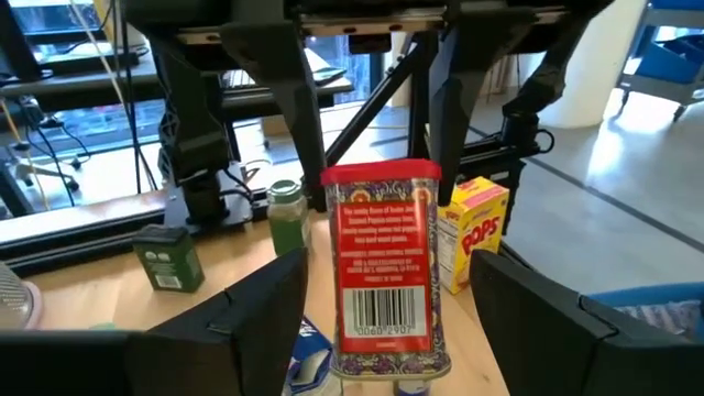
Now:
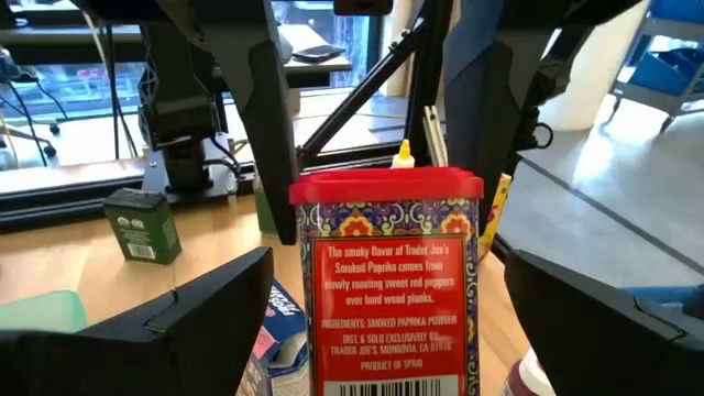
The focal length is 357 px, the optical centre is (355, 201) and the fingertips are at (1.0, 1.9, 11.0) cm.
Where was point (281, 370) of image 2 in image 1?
[302, 386]
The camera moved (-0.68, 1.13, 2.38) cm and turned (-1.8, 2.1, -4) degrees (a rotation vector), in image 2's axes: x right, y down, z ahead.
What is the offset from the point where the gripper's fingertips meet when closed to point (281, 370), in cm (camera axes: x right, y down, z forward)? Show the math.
In image 1: (302, 386)
Lens distortion: small
Corrected for the turn = (302, 386) rotated by (1.8, -2.1, 4) degrees = (277, 369)
Parallax in x = 277 - 281 = -4 px, too small to triangulate
Estimated depth ~ 19.2 cm
Right of the camera = (x - centre x) * depth / focal length = (281 - 355) * 19.2 / 357 = -4.0 cm
Down from the camera = (y - centre y) * depth / focal length = (370 - 201) * 19.2 / 357 = 9.1 cm
Offset = (right, down, depth) - fingertips = (-4.0, 9.1, 19.2) - (1.0, 1.9, 11.0) = (-5.0, 7.2, 8.2) cm
Is that point where the fingertips would close? no
